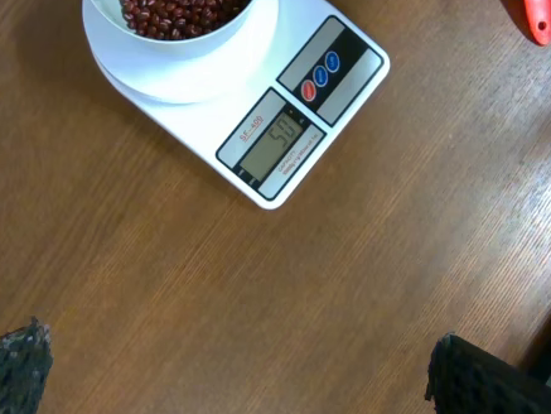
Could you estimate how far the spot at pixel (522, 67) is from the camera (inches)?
13.5 in
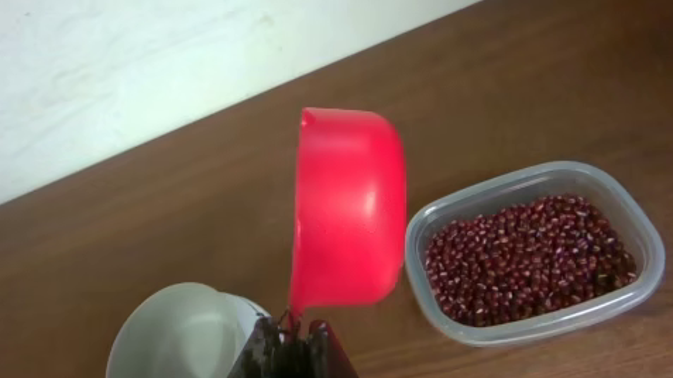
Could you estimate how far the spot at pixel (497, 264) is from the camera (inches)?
14.1 in
